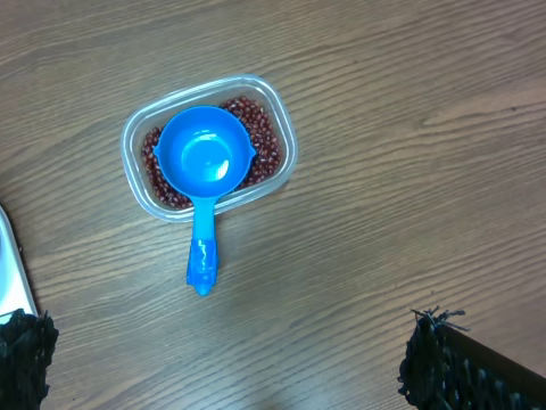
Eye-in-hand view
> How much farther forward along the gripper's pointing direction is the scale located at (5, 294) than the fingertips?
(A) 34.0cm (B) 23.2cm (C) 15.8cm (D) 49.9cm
B
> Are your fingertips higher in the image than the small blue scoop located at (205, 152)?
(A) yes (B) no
B
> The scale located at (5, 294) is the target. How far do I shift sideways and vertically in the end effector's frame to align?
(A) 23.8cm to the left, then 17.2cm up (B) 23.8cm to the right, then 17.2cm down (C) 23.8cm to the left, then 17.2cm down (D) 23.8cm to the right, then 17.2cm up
C
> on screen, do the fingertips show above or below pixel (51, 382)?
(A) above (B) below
A
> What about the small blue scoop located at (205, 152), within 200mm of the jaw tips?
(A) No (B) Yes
A
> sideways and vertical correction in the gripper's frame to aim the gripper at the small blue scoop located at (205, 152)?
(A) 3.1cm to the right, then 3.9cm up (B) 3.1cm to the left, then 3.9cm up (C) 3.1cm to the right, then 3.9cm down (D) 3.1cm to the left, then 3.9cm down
D
